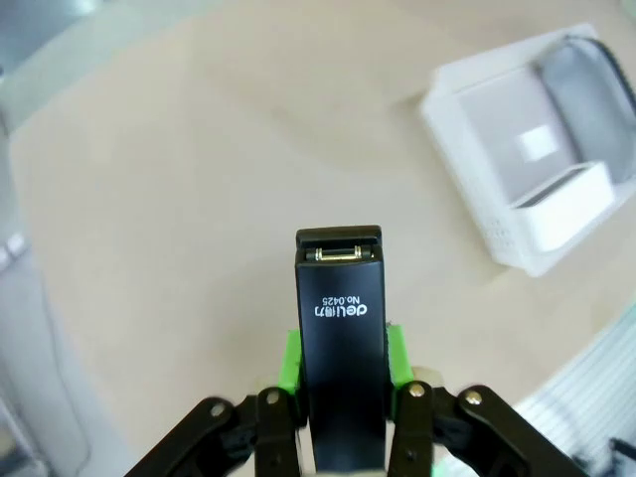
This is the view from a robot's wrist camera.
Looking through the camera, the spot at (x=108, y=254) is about 13.1 inches away.
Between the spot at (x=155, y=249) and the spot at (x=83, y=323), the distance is 4.8 inches.
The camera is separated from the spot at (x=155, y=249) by 13.3 inches.
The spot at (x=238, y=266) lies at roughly 13.6 inches from the camera.
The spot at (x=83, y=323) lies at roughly 12.9 inches from the camera.
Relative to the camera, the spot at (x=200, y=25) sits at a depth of 13.6 inches.
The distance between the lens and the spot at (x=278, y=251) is 13.7 inches.
